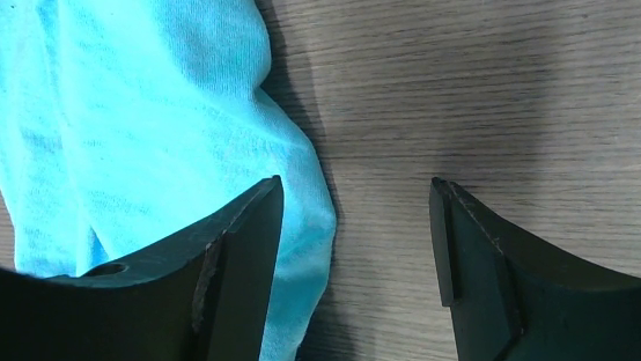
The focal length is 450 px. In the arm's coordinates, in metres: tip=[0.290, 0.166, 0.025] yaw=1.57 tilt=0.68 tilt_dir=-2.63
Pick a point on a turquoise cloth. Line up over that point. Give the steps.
Turquoise cloth: at (135, 120)
Going straight down, the gripper lands at: (370, 179)
Gap right in the image ≈ -0.088 m
Gap up in the image ≈ 0.017 m
Image right, in the arm's axes = (cos(yaw), sin(yaw)) = (cos(1.57), sin(1.57)) = (0.001, 1.000)
Image up, in the arm's axes = (-sin(yaw), cos(yaw)) = (-1.000, 0.001)
Move = gap right * image right + gap up * image up = -0.088 * (0.001, 1.000) + 0.017 * (-1.000, 0.001) = (-0.017, -0.088) m
Target = tip + move = (0.290, 0.166) + (-0.017, -0.088) = (0.273, 0.078) m
Distance to move = sqrt((-0.017)^2 + (-0.088)^2) = 0.090 m
Lined up before moving (within 0.02 m)? 0.090 >= 0.02, so no
